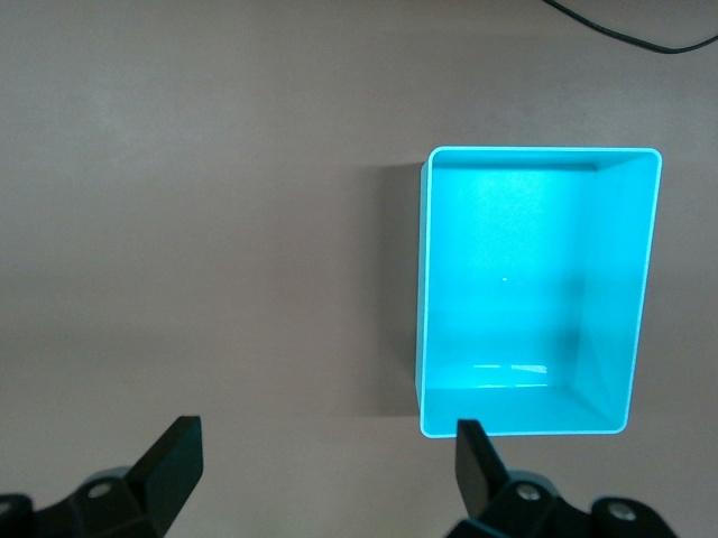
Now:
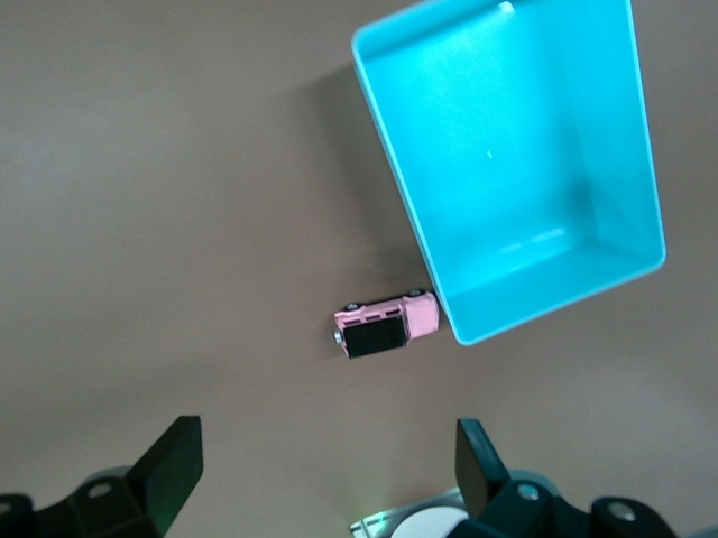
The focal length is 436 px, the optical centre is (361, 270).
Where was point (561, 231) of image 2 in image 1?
[542, 368]
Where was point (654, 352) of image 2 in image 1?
hidden
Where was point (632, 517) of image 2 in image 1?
on the gripper
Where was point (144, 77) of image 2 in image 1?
[249, 110]
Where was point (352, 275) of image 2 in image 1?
[351, 336]
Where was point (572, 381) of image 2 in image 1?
hidden
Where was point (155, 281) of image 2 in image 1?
[179, 275]
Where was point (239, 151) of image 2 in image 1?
[299, 197]
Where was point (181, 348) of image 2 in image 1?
[174, 341]
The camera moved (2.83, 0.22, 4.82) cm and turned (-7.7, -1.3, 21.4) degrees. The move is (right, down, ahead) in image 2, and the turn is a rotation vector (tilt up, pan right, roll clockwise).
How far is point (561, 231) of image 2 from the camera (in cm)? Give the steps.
Same point in image 1: (542, 368)
Lens distortion: small
Without the rotation = (542, 368) rotated by (7.7, 1.3, -21.4) degrees = (564, 236)
Disparity in y = 236 - 231 = 5 px, too small to triangulate
Depth: about 53.9 cm
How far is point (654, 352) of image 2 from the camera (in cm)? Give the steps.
Same point in image 1: hidden, so can't triangulate
Depth: about 60.6 cm
